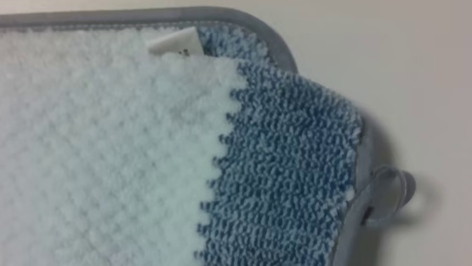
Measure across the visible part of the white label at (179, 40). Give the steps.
Physical size ≈ 1.9 cm
Opposite edges: (149, 40), (199, 40)
Size in pixels = 199 − 149 = 50 px
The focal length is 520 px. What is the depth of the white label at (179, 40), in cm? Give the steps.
Depth = focal length × physical size ÷ size in pixels = 520 × 1.9 ÷ 50 = 19.8 cm
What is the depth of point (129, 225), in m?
0.19
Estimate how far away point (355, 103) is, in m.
0.21
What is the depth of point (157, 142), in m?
0.19
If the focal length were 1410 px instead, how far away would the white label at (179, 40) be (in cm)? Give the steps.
Depth = focal length × physical size ÷ size in pixels = 1410 × 1.9 ÷ 50 = 53.6 cm
